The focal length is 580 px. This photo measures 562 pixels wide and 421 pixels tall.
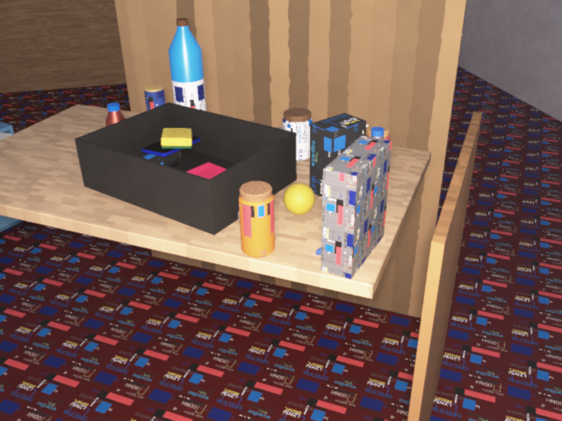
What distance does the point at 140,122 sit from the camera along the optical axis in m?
1.438

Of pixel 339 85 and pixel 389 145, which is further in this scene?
pixel 339 85

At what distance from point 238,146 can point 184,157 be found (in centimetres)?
15.8

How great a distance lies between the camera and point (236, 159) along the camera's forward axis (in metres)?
1.446

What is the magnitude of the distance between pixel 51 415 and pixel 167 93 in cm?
113.0

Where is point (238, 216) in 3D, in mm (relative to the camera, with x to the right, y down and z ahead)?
(-88, 12, 1189)

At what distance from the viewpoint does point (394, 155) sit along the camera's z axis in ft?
4.878

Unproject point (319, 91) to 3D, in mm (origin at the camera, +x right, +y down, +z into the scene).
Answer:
(123, -382, 1855)

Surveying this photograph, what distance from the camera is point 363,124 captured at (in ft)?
4.091

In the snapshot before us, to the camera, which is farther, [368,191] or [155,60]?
[155,60]

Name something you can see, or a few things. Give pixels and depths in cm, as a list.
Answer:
- sponge [176, 138]: 134.4 cm
- jar [256, 218]: 103.6 cm
- box [354, 205]: 94.7 cm
- bottle [186, 68]: 152.6 cm

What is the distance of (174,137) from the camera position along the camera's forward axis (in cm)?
135.1

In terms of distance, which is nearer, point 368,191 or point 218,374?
point 368,191

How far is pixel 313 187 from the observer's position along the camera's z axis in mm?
1302

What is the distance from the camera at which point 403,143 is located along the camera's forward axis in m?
1.828

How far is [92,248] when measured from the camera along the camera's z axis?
2.557 metres

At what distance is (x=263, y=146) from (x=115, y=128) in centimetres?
35.7

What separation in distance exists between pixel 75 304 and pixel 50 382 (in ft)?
1.321
